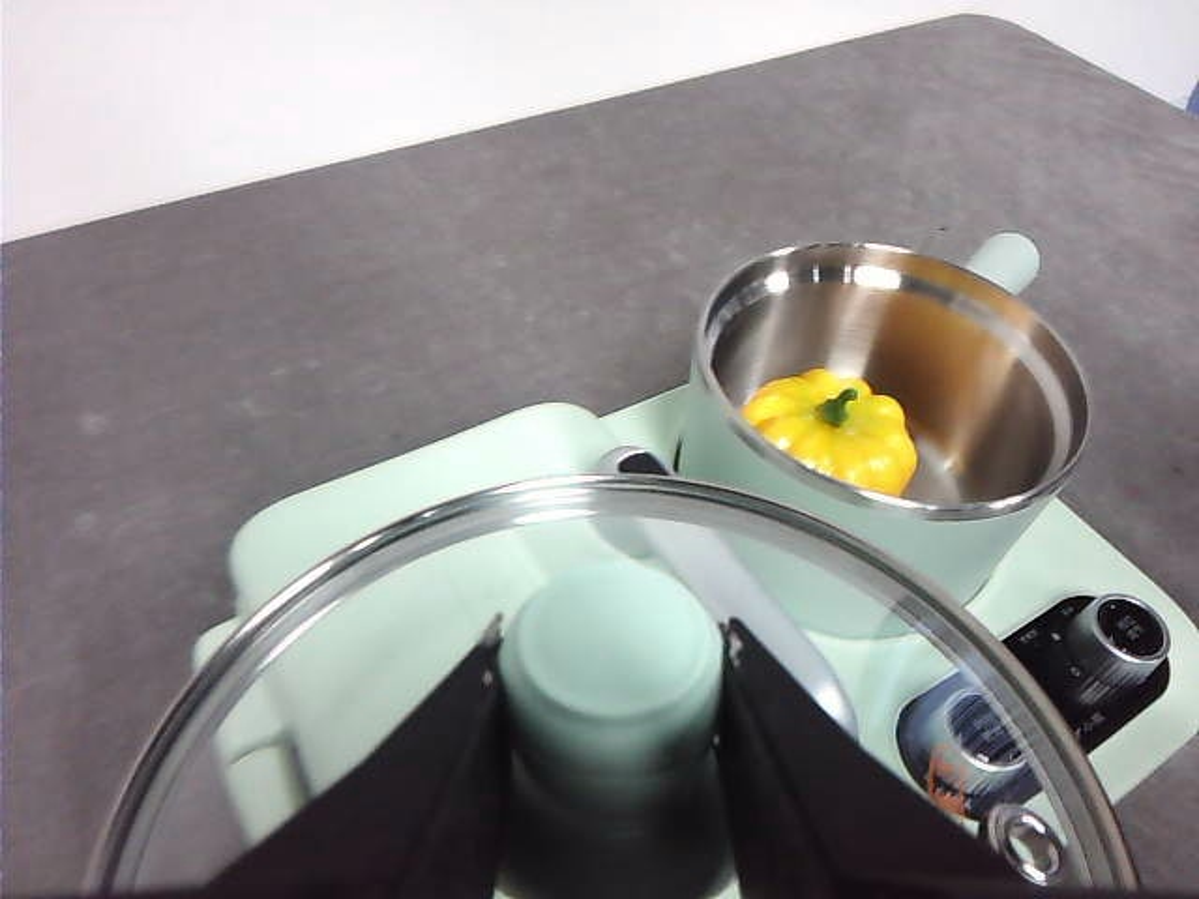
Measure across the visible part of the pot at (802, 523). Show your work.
Real size ≈ 15.2 cm
Opposite edges: (716, 294), (1078, 458)
Apparent size = √((1078 - 716)² + (458 - 294)²) = 397 px
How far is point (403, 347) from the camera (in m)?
0.538
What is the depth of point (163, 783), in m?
0.137
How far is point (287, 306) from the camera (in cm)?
55.6
